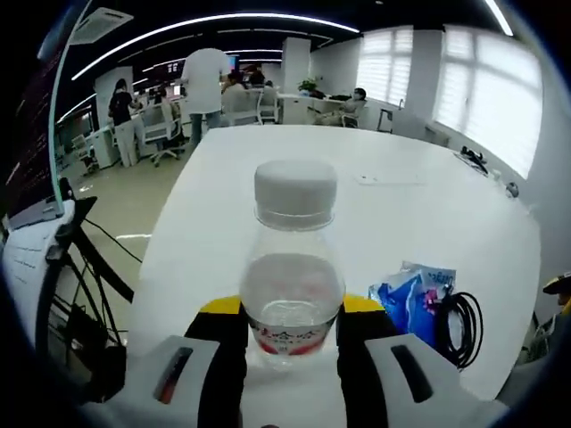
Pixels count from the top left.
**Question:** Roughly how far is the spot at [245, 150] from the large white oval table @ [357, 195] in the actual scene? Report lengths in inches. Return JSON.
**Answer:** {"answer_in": 14.7}

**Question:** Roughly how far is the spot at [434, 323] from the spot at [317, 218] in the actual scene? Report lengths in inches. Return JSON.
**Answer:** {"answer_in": 9.1}

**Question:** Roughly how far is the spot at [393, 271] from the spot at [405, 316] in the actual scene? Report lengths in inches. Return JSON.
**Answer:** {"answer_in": 3.9}

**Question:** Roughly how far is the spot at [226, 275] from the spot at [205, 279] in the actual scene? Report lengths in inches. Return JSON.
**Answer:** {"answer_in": 1.1}

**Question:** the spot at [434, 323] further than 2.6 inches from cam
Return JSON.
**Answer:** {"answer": true}

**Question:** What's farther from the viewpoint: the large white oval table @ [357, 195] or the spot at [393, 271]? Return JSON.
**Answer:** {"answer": "large white oval table @ [357, 195]"}

